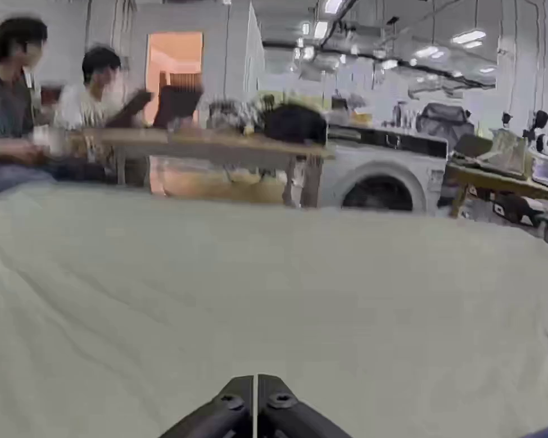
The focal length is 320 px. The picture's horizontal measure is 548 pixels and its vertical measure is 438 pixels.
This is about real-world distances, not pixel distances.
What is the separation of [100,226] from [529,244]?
1.341m

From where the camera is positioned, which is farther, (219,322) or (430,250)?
(430,250)

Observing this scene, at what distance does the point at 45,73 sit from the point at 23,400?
578.5 centimetres

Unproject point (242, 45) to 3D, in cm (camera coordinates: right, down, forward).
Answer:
(-55.3, -335.0, 557.1)

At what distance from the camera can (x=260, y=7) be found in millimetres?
6731

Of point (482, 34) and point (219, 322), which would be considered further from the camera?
point (482, 34)

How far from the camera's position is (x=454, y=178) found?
1.378 metres

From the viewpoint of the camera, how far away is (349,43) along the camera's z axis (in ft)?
24.064

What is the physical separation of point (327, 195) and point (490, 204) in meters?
3.930

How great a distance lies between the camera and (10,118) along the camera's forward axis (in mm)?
1045

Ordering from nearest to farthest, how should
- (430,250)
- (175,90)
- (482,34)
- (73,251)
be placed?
1. (73,251)
2. (430,250)
3. (175,90)
4. (482,34)

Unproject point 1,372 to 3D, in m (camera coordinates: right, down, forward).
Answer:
(-0.291, 0.163, 0.231)

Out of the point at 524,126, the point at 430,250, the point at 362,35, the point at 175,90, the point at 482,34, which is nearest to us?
the point at 430,250

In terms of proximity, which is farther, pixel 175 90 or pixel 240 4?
pixel 240 4

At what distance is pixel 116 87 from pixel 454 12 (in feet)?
27.358

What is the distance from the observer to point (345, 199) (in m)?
1.413

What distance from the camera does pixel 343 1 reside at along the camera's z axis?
20.932 feet

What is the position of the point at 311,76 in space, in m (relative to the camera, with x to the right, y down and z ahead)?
(0.979, -3.578, 7.541)

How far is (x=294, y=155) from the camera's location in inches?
51.89

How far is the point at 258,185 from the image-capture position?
5.699ft

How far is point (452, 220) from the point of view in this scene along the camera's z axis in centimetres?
107.0

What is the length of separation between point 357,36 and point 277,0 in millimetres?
2194

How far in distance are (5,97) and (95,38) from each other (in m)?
5.046
